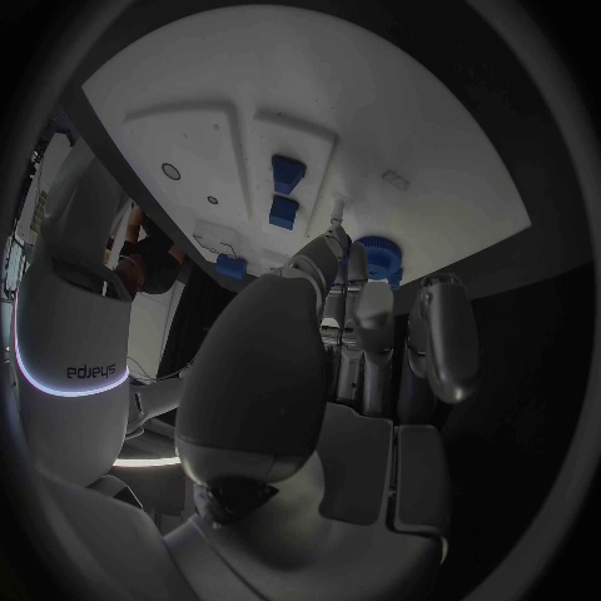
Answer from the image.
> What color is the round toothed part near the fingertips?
It's blue.
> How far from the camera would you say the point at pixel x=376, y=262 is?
That's 167 millimetres.
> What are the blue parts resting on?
They're on the pale work surface.
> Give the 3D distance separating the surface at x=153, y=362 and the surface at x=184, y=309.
I get 606 millimetres.
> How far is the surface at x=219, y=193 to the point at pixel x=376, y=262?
Looks like 170 millimetres.
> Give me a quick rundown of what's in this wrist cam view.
A robot hand with grey and silver fingers fills the foreground, reaching toward a pale work surface with several blue parts on it. A white robot body with a lit strip is on the left, and part of a person is visible behind it. The surroundings are mostly dark.
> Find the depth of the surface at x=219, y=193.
Roughly 147 millimetres.
